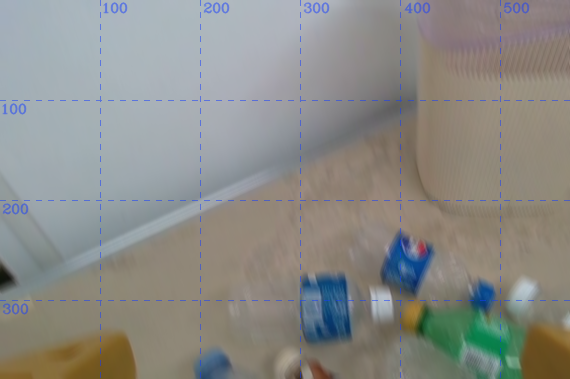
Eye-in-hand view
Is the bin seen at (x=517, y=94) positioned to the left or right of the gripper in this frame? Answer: right
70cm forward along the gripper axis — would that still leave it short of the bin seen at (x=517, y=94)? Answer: No.
